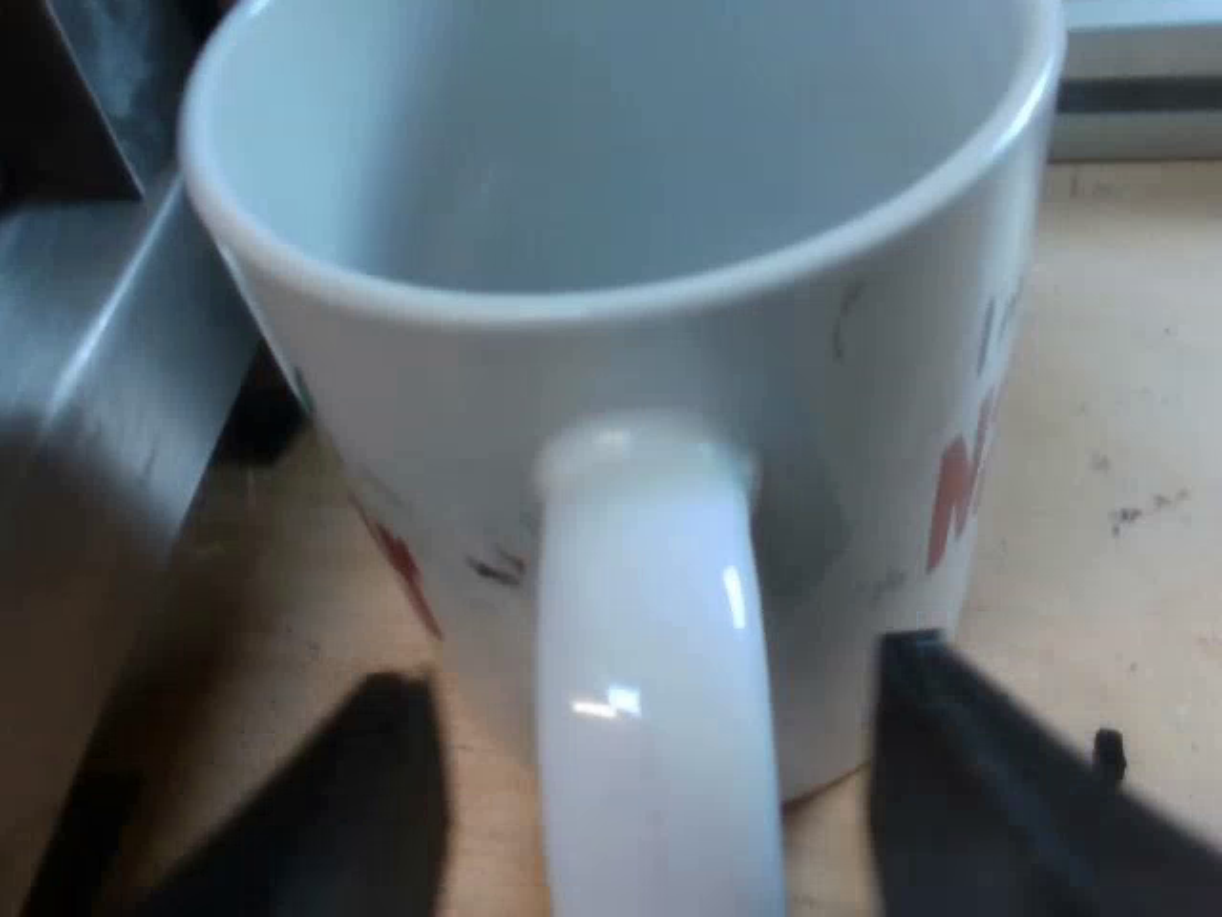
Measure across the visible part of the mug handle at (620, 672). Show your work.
Actual size ≈ 1.7 cm
Edges: (535, 679), (767, 661)
Size in the image = √((767 − 535)² + (679 − 661)²) = 233 px
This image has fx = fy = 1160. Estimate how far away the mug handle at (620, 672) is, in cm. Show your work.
Distance from the camera = focal length × actual size / size in the image = 1160 × 1.7 / 233 = 8.5 cm
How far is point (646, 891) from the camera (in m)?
0.080
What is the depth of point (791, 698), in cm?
13.5
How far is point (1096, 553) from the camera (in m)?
0.179
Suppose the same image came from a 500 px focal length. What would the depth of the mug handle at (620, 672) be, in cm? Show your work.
Distance from the camera = focal length × actual size / size in the image = 500 × 1.7 / 233 = 3.6 cm
